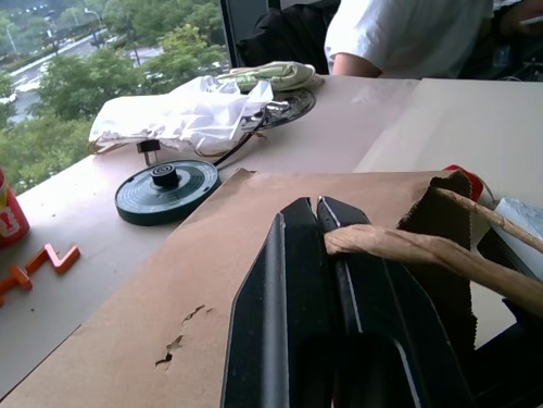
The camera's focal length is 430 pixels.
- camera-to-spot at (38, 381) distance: 126 mm
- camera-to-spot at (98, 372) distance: 118 mm
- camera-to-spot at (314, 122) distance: 586 mm
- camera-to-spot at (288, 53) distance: 950 mm
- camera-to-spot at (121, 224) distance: 432 mm
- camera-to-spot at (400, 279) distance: 64 mm
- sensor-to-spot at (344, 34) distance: 817 mm
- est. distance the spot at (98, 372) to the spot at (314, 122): 506 mm
